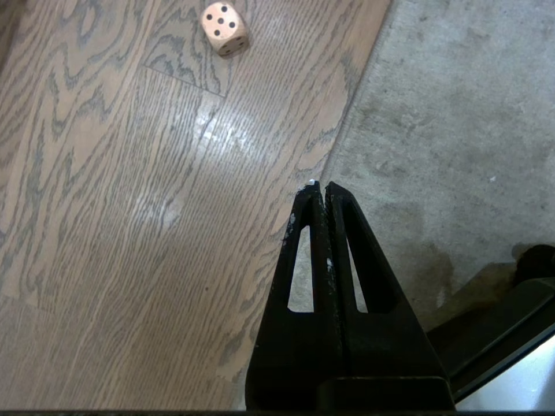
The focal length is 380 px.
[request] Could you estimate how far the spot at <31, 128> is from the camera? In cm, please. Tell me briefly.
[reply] Depth: 54.9 cm.
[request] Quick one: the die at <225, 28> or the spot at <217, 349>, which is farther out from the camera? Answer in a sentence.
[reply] The spot at <217, 349> is deeper.
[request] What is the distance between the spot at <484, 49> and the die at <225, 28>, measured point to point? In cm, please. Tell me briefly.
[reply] Estimated: 34.7 cm.
